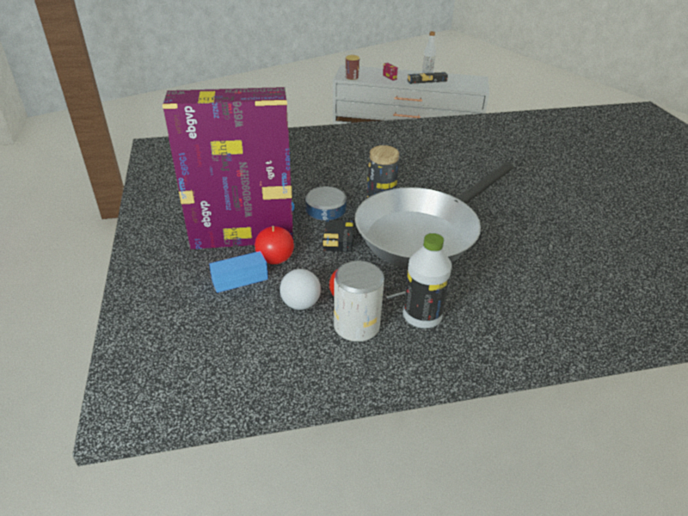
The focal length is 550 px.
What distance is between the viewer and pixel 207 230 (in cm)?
101.9

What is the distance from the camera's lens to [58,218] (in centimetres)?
264.4

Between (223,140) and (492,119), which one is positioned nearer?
(223,140)

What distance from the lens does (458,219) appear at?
1.106 meters

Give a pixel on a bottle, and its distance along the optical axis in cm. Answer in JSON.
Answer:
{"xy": [427, 283], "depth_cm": 83.2}

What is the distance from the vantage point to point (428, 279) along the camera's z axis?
0.827 meters

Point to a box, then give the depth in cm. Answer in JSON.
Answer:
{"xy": [338, 236], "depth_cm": 104.0}

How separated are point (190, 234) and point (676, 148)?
4.058 feet

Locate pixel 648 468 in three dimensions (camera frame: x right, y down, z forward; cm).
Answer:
(92.7, 64.1, 166.7)

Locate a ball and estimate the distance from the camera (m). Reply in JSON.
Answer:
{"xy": [300, 289], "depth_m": 0.875}

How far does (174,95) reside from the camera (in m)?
0.893

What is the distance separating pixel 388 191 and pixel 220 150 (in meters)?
0.371

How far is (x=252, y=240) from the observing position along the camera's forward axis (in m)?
1.047

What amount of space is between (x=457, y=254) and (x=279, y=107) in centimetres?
40.2

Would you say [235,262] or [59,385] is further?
[59,385]

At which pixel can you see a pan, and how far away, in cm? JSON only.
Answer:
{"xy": [419, 217], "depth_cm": 113.5}

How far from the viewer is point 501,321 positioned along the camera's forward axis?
0.906 meters

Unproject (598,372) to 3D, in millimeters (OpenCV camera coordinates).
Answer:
(392, 177, 843)

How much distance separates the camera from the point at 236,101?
0.876 meters

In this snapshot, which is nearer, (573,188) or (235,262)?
(235,262)

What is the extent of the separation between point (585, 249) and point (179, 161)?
0.776 m
